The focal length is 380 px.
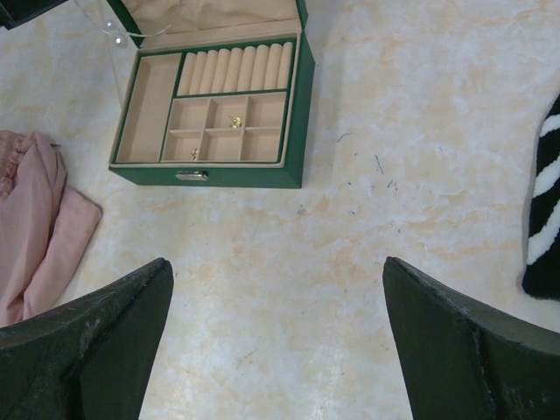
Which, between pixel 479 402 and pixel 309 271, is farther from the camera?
pixel 309 271

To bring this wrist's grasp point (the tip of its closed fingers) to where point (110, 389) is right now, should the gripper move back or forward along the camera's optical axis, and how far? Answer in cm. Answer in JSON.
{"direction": "back", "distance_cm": 5.4}

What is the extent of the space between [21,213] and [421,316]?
1.802 feet

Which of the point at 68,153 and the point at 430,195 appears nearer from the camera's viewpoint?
the point at 430,195

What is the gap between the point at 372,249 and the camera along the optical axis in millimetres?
397

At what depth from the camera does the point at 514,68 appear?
40.2cm

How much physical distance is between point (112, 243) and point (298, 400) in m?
0.31

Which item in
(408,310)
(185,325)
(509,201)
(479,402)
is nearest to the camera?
(479,402)

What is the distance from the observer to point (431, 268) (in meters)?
0.37

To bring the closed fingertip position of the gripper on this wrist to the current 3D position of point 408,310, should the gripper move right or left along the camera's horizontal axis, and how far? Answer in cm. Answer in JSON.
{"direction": "right", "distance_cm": 4.2}

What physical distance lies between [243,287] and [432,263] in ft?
0.67

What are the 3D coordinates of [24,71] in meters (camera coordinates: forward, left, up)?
(0.656, 0.440, 0.239)

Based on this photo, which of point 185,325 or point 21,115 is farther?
point 21,115

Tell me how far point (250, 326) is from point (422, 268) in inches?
7.56

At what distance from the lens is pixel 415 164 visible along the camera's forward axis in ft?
1.34

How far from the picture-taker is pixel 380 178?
415 millimetres

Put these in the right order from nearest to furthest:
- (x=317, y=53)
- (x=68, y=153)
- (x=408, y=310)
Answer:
(x=408, y=310) < (x=317, y=53) < (x=68, y=153)

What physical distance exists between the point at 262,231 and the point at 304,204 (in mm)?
58

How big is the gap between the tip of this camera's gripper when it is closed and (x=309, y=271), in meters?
0.27

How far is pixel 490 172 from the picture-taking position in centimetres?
38.1

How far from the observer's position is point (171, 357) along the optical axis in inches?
17.04

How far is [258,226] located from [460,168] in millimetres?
229

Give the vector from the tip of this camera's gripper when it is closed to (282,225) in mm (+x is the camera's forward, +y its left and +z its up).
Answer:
(286, -4, 4)

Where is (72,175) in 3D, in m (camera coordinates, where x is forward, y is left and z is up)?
(0.556, 0.303, 0.050)

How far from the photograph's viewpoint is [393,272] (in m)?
0.14

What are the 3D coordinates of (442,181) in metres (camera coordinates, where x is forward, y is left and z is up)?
(0.394, -0.171, 0.030)

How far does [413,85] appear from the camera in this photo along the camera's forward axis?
0.43m
